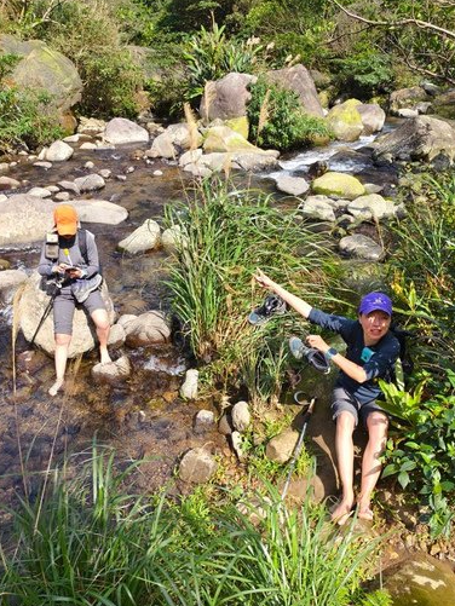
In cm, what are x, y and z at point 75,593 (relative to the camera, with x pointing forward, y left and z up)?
(177, 56, -106)

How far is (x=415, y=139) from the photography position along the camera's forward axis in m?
10.7

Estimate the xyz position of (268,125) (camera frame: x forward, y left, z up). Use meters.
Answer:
(11.80, -0.99, 4.38)

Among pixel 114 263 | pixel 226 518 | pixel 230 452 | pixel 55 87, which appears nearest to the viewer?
pixel 226 518

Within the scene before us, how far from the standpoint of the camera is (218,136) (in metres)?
11.7

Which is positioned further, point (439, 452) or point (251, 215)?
point (251, 215)

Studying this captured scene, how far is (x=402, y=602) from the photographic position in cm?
216

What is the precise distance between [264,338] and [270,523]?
173cm

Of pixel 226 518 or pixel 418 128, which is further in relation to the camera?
pixel 418 128

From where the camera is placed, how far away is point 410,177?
16.0 feet

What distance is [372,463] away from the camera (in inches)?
108

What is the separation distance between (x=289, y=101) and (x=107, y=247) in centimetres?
745

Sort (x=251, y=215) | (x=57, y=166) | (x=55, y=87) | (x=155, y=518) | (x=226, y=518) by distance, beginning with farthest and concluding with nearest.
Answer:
(x=55, y=87), (x=57, y=166), (x=251, y=215), (x=226, y=518), (x=155, y=518)

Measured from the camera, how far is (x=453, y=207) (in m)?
3.24

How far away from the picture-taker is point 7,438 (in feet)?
12.4

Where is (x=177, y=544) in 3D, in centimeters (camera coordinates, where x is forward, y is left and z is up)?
(212, 22, -106)

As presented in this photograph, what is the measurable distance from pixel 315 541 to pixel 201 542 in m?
0.50

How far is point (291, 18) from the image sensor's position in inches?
707

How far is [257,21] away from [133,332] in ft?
56.4

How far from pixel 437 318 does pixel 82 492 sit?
2143 millimetres

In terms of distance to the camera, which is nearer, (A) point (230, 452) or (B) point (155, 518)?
(B) point (155, 518)

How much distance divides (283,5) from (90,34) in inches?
313

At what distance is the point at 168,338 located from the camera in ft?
15.8
